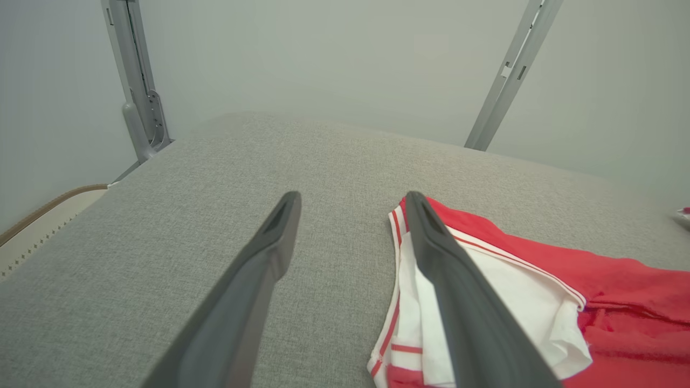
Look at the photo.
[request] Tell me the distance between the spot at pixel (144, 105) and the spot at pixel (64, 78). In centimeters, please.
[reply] Looks like 27.0 centimeters.
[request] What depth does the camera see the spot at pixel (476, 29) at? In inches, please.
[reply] I'd estimate 24.3 inches.
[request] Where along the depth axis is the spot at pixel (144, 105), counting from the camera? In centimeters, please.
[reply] Estimated at 74.4 centimeters.
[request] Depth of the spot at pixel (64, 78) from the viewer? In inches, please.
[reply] It's 18.8 inches away.
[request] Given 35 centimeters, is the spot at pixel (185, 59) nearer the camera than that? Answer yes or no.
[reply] no
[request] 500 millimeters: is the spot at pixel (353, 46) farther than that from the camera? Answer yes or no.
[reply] yes
